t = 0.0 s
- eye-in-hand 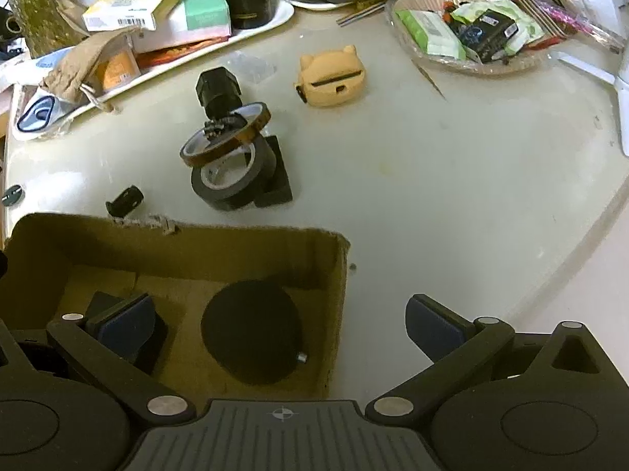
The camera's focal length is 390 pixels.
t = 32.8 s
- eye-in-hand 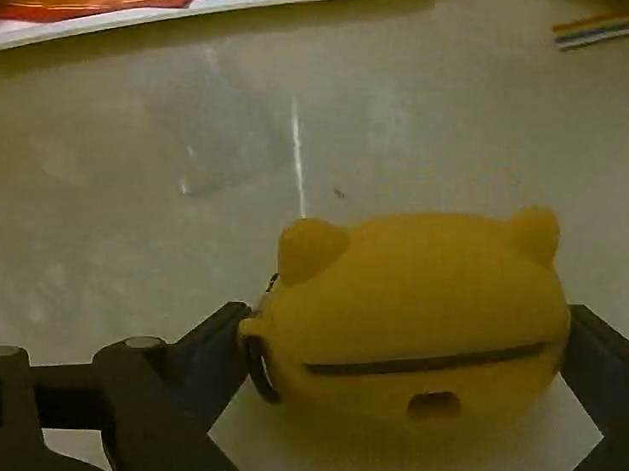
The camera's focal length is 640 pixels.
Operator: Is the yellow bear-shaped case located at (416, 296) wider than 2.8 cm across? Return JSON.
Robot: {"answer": true}
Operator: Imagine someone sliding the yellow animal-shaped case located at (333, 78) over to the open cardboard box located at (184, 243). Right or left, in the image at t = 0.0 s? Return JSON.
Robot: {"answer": "left"}
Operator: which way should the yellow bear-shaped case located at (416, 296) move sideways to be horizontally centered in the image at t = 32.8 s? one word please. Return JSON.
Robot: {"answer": "left"}
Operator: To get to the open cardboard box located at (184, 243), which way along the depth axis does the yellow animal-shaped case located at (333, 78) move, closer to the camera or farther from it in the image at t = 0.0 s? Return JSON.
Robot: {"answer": "closer"}
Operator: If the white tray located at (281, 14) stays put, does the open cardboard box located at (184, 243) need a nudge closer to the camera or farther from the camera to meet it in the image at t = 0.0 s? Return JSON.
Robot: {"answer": "farther"}
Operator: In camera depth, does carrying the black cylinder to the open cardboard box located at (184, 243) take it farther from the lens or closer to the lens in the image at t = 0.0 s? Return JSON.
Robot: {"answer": "closer"}
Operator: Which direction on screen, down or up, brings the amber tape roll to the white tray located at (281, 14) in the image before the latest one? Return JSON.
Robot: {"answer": "up"}
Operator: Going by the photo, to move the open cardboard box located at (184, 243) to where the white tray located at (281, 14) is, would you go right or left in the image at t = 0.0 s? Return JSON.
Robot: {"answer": "right"}
